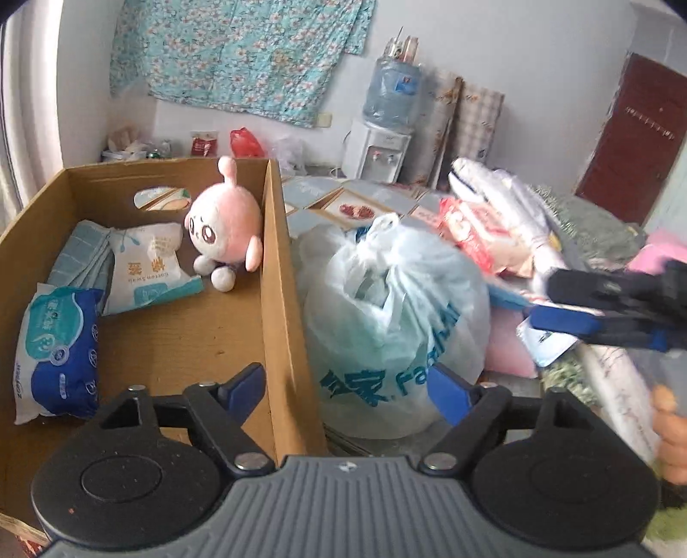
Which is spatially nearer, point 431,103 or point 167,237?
point 167,237

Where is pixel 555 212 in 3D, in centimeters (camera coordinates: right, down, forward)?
(49.1, -19.0, 62.5)

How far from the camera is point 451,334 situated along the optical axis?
0.261 meters

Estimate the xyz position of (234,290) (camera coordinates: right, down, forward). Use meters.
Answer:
(-0.117, -0.003, 0.320)

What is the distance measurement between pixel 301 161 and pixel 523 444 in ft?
5.793

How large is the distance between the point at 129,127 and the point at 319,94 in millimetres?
1062

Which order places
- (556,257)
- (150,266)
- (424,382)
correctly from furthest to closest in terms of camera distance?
(556,257)
(150,266)
(424,382)

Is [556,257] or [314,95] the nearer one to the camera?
[556,257]

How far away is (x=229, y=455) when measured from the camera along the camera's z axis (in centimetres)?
6.2

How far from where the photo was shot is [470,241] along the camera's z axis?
1.558 feet

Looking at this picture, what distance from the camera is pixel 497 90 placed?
1543 millimetres

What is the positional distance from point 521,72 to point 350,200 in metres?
1.893

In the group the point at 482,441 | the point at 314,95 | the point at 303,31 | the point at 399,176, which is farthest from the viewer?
the point at 399,176

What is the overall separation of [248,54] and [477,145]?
1367 mm

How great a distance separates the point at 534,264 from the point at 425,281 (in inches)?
12.42

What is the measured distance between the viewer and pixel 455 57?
1385mm

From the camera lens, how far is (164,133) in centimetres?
138.6

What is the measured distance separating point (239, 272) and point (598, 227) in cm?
86.0

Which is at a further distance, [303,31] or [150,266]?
[303,31]

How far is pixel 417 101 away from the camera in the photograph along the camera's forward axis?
1.455 meters

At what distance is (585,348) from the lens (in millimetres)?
367

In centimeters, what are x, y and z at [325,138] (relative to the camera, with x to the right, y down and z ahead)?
(-12.1, -87.1, 166.0)

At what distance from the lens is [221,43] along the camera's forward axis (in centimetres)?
115.0
